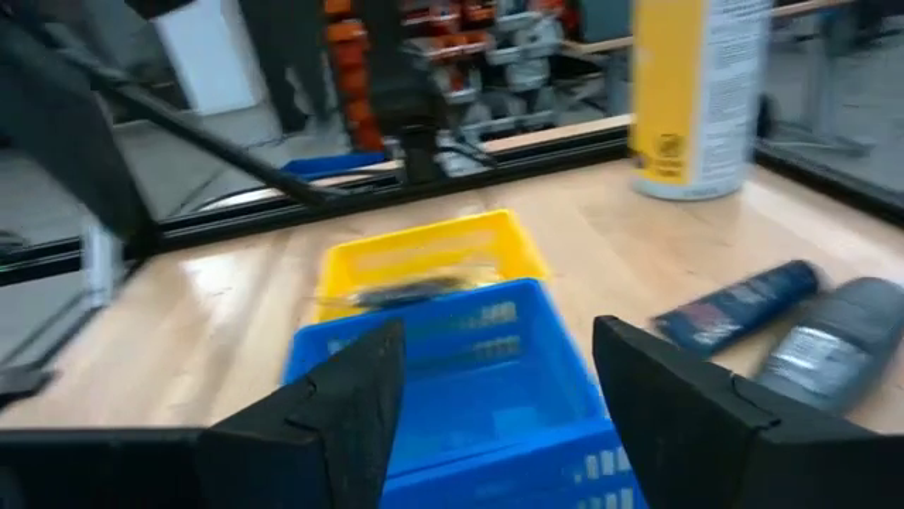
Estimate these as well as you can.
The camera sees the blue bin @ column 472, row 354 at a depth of 295 mm.
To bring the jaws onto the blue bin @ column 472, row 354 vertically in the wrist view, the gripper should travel 106 mm down.
